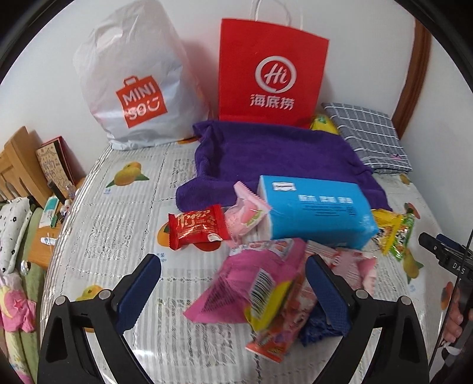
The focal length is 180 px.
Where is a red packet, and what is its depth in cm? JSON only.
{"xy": [192, 227], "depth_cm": 20.2}
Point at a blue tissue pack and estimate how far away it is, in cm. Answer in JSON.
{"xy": [327, 212], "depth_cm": 18.5}
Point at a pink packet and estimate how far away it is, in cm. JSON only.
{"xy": [252, 283], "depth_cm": 12.1}
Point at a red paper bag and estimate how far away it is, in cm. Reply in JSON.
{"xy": [271, 66], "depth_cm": 27.7}
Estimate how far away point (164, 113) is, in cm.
30.2
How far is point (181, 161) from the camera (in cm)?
32.3
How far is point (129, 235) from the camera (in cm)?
21.6
